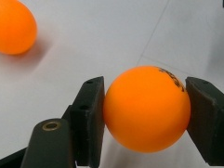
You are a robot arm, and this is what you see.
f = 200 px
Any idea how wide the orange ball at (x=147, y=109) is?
3.4 centimetres.

